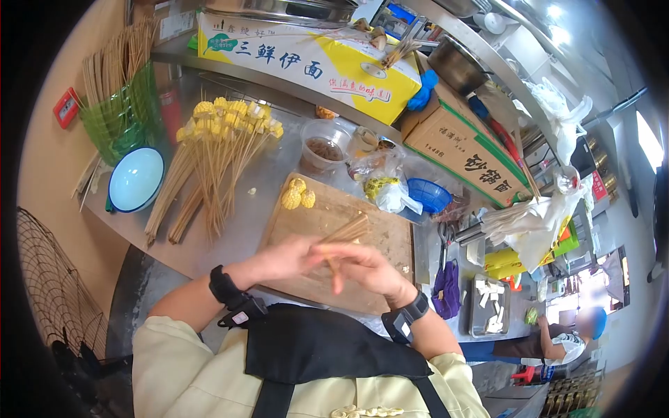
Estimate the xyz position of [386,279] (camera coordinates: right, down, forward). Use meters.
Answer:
(0.062, 0.095, 0.295)

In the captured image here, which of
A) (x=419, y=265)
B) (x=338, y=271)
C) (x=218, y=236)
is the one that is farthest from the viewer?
(x=419, y=265)

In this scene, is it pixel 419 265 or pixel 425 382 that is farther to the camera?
pixel 419 265

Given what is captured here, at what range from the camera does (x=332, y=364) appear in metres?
0.185

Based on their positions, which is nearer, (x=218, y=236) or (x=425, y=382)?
(x=425, y=382)

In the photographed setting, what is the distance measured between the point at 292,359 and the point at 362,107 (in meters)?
0.458

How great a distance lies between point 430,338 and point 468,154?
1.269 feet

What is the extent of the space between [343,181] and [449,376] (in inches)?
24.56

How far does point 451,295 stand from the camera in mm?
685

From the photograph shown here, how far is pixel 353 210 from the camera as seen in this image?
64.3 centimetres

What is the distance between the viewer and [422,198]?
71.1 cm

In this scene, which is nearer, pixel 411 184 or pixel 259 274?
pixel 259 274

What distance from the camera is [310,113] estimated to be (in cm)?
80.0

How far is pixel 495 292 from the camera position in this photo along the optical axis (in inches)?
33.95

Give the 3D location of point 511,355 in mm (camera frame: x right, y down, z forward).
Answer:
(1441, 1215, 1097)

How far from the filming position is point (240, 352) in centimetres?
17.1

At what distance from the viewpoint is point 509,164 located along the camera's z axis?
392 millimetres

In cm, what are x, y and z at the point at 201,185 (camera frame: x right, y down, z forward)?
(-36.7, -7.5, 46.2)

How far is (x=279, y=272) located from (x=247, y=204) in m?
0.334

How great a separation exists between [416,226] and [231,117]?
0.708m

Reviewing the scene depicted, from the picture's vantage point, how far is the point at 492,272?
867 millimetres

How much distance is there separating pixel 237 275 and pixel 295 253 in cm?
9.2

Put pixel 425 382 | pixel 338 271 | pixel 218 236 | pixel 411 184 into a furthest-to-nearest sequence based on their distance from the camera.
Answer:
pixel 411 184 → pixel 218 236 → pixel 338 271 → pixel 425 382
